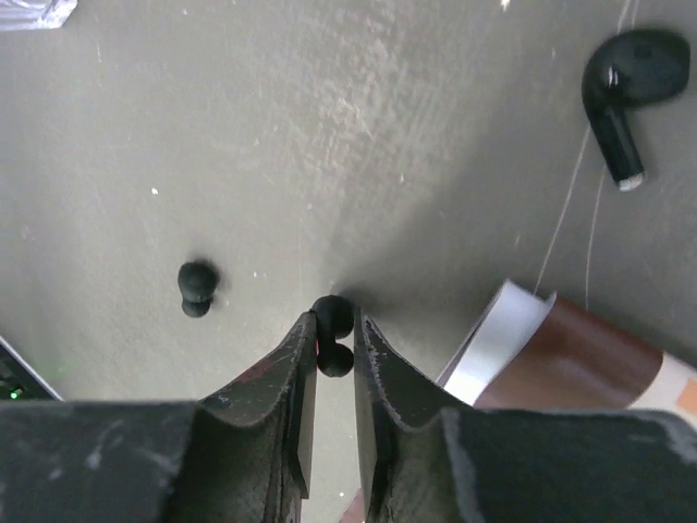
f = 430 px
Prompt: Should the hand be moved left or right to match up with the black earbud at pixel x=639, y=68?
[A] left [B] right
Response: [B] right

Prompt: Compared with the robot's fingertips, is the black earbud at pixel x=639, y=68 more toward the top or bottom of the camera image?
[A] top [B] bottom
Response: [A] top

